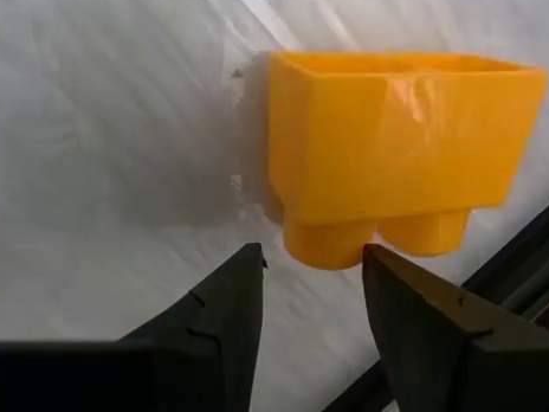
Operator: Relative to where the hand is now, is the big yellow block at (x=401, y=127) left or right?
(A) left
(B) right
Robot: (B) right
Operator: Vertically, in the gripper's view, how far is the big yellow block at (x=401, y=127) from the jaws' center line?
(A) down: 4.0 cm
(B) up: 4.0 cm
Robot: (B) up: 4.0 cm
